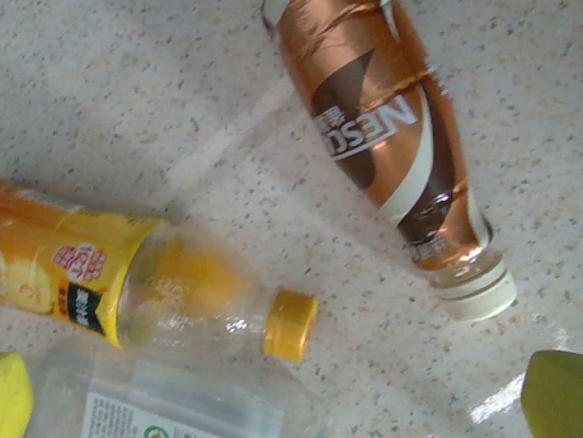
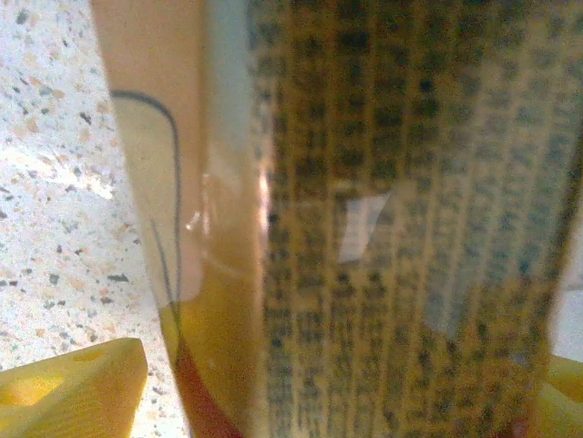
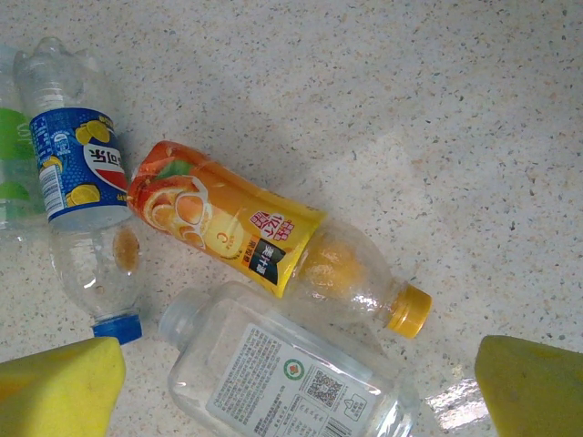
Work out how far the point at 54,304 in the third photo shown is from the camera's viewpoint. 299mm
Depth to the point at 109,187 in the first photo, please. 276mm
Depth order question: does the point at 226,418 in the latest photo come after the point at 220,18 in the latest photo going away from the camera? no
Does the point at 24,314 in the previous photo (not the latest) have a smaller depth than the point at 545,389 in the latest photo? no
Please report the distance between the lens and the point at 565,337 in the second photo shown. 126mm
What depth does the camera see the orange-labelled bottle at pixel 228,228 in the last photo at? 217mm
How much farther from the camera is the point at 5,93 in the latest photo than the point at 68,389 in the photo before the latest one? 208mm
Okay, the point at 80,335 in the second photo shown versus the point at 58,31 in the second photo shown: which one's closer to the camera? the point at 58,31 in the second photo shown
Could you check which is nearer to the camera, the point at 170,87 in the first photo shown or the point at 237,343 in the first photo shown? the point at 237,343 in the first photo shown
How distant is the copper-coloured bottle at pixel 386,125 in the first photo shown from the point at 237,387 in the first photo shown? 140mm
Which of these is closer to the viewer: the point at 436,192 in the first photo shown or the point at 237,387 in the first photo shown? the point at 436,192 in the first photo shown
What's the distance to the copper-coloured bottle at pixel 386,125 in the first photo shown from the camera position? 192mm
